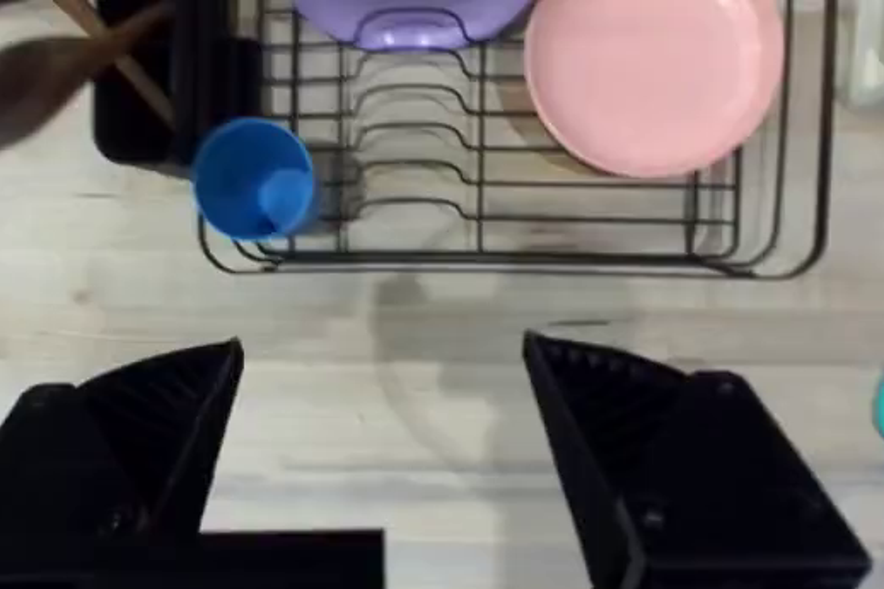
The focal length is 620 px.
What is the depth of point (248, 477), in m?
0.512
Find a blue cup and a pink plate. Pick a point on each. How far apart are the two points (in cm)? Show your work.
Blue cup: pixel (255, 185), depth ~ 46.9 cm
Pink plate: pixel (652, 70), depth ~ 45.9 cm
Offset across the image ~ 30.6 cm
Depth offset = 46.9 - 45.9 = 1.0 cm
Distance = sqrt(offset across the image**2 + depth offset**2) = sqrt(30.6**2 + 1.0**2) = 30.6 cm
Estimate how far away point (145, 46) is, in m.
0.399
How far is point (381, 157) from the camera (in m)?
0.498
